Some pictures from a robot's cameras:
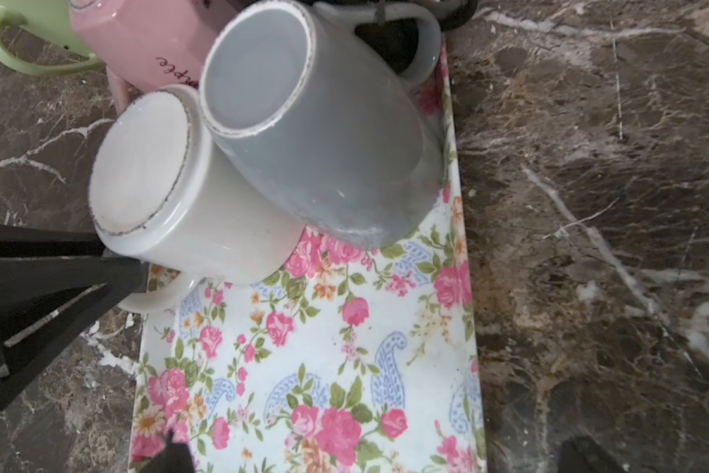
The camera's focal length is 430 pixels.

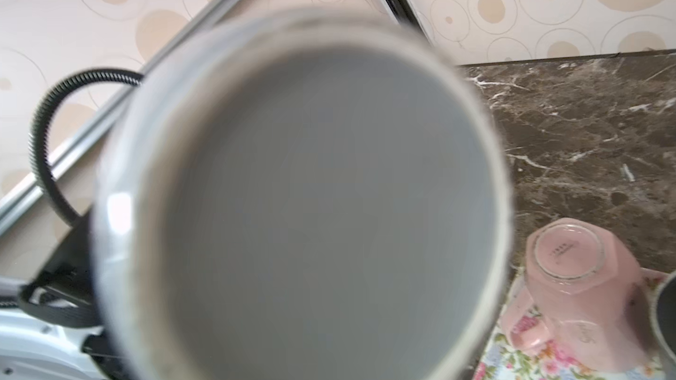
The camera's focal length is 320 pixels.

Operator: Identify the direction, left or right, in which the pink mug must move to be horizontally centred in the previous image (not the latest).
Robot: right
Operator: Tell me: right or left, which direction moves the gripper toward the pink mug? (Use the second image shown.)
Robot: right
